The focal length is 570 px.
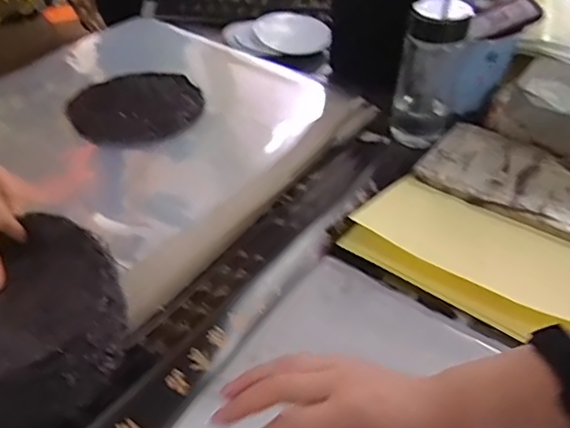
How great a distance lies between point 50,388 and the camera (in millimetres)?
404

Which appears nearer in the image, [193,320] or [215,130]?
[193,320]

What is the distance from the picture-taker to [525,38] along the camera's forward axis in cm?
90.4

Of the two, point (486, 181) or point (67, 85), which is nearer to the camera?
point (486, 181)

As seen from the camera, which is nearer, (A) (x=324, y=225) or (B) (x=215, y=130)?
(A) (x=324, y=225)

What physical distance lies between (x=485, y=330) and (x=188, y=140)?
29.38 inches

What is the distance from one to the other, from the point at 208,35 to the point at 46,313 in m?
0.766

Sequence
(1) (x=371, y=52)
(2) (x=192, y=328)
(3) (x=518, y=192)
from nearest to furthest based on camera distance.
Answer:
(2) (x=192, y=328)
(3) (x=518, y=192)
(1) (x=371, y=52)

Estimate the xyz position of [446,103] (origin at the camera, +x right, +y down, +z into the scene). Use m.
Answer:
(0.237, -0.162, 0.878)

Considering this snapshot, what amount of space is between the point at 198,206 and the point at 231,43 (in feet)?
1.101

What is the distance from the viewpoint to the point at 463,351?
562 millimetres

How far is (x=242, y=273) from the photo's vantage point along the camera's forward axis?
1.926 ft

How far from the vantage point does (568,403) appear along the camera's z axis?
1.160ft

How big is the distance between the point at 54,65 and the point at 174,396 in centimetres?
81.2

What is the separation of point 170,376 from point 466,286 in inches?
12.72

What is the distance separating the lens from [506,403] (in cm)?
35.0

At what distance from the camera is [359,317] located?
1.930 feet

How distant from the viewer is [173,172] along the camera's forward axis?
1.185 meters

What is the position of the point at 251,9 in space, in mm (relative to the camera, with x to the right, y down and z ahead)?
(-68, -393, 1130)

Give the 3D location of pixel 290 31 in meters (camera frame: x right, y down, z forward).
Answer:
(0.007, -0.334, 1.084)

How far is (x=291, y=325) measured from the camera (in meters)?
0.580

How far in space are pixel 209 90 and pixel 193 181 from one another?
19.3 centimetres

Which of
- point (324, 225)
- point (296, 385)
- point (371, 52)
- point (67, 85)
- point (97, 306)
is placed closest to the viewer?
point (296, 385)
